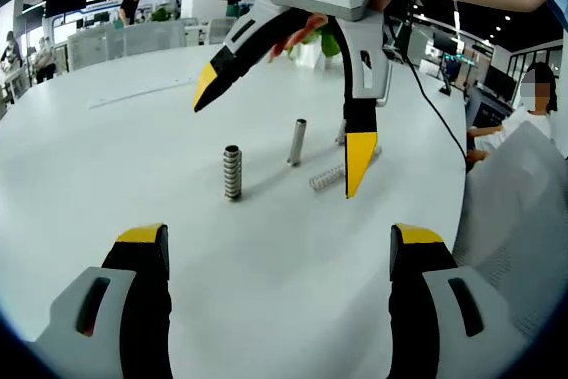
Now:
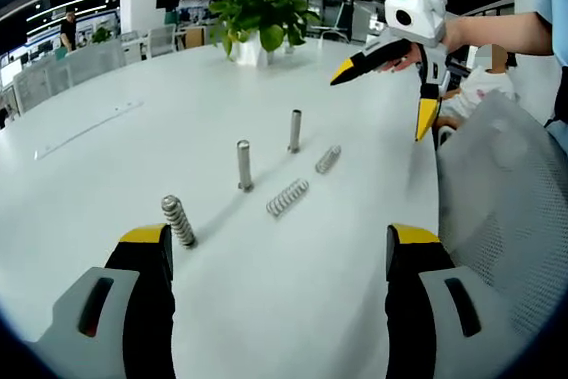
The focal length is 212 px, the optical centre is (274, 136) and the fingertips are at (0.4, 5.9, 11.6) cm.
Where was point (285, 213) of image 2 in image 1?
[325, 190]
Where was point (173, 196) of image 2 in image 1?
[236, 147]
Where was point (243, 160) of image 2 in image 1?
[298, 137]
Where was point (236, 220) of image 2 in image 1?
[280, 187]
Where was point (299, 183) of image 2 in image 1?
[342, 168]
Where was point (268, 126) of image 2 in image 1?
[319, 120]
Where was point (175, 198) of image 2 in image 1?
[237, 149]
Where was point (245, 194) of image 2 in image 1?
[292, 169]
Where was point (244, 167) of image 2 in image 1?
[297, 144]
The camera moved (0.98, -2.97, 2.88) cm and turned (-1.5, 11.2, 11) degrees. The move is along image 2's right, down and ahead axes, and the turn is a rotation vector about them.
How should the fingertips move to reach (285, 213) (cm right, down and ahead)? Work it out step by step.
In image 1: (325, 190)
Lens distortion: small
Without the rotation = (325, 190) rotated by (1.5, -11.2, -11) degrees = (291, 176)
Shift in y = 176 - 213 = -37 px
Pixels from centre = 176 - 136 = 40 px
Depth = (focal length * move down - pixels from centre * move ahead) / shift = (212 * (-2.97) - 40 * 2.88) / (-37) = (-629.64 - 115.2) / (-37) = -744.84 / (-37) = 20.1 cm
Right of the camera ~ 1.1 cm
Down from the camera ~ 7.6 cm
Offset = (right, down, depth) - fingertips = (1.1, 7.6, 20.1) - (0.4, 5.9, 11.6) = (0.7, 1.7, 8.5) cm
Is that point where the fingertips would close? no
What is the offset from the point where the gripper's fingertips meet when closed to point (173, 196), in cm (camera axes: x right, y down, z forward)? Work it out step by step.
In image 1: (236, 147)
Lens distortion: too large to triangulate
Depth by eye ~ 13.4 cm
Right of the camera ~ -7.1 cm
Down from the camera ~ 4.2 cm
Offset = (right, down, depth) - fingertips = (-7.1, 4.2, 13.4) - (0.4, 5.9, 11.6) = (-7.5, -1.7, 1.8) cm
Is that point where the fingertips would close? no
